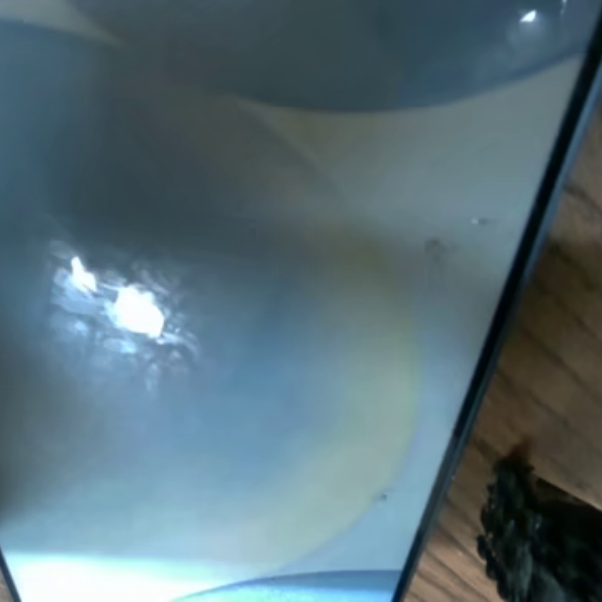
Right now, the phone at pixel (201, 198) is 2.2 in from the gripper tips.
